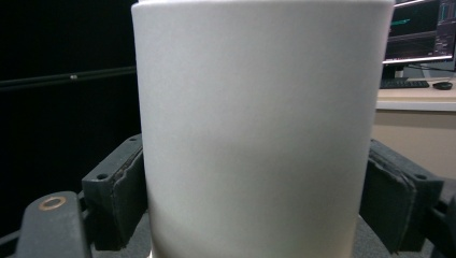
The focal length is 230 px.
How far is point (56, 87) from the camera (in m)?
1.05
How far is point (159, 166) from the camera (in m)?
0.07
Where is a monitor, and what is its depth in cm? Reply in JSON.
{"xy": [423, 20], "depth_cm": 136.9}
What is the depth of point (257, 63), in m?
0.05
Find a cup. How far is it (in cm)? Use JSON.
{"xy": [260, 69], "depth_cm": 4.9}
